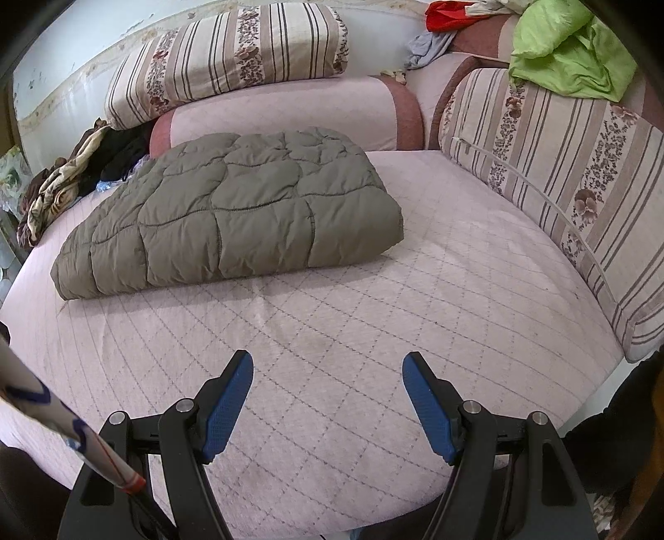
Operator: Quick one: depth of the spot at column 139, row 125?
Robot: 538 mm
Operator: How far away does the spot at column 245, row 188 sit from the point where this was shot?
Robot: 261 mm
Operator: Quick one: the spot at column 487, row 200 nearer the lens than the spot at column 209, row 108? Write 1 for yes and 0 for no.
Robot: 1
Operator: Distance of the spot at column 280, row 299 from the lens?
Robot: 279 mm
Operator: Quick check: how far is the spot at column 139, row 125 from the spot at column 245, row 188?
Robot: 731 mm
